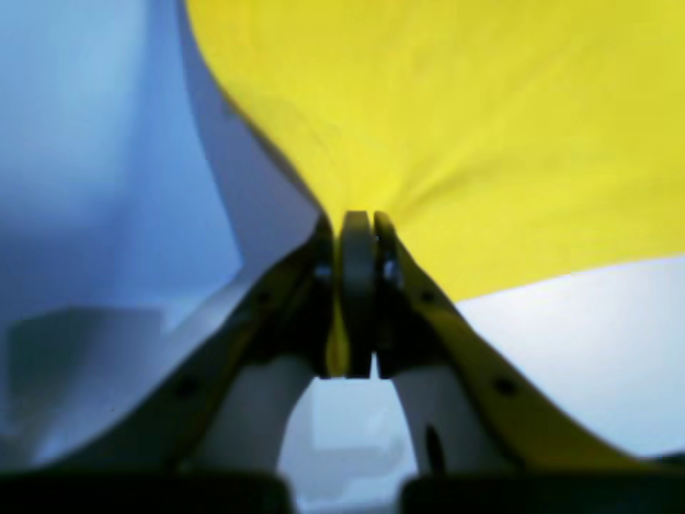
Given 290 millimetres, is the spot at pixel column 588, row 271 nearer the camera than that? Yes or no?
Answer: Yes
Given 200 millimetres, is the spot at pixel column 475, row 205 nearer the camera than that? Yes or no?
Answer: Yes
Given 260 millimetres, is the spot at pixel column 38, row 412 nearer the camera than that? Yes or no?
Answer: Yes
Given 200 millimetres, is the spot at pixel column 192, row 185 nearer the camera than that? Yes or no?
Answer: Yes
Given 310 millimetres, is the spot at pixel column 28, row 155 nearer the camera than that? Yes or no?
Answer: Yes
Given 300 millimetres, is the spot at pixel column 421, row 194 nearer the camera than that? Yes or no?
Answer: Yes
